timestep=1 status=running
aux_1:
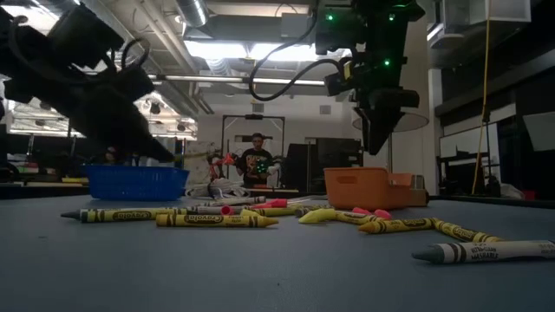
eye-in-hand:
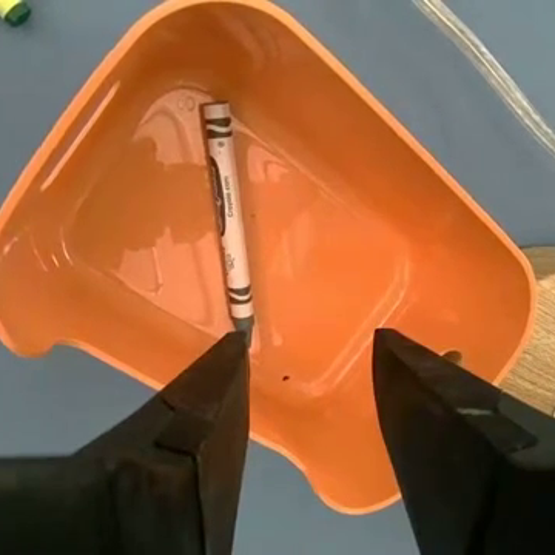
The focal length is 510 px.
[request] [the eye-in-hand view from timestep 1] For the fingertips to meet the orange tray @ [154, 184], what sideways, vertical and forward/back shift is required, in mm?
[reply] left by 48, up by 25, forward by 78
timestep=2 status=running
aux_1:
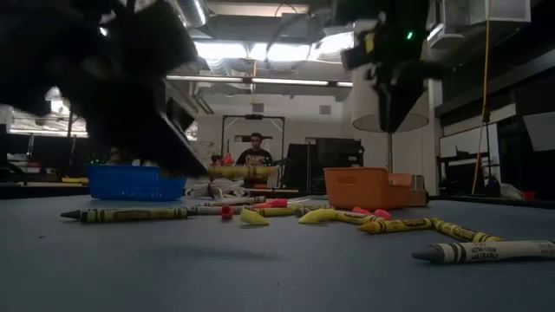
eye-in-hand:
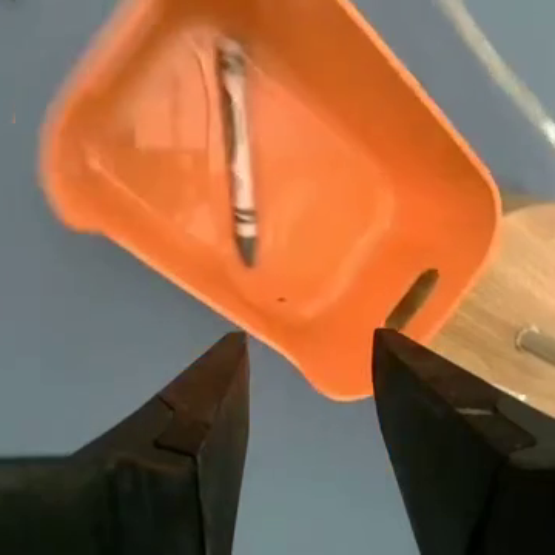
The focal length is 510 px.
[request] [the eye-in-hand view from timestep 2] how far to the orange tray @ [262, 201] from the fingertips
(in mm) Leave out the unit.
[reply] 122
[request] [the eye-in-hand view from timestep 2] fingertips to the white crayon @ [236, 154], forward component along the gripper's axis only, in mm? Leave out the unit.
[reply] 113
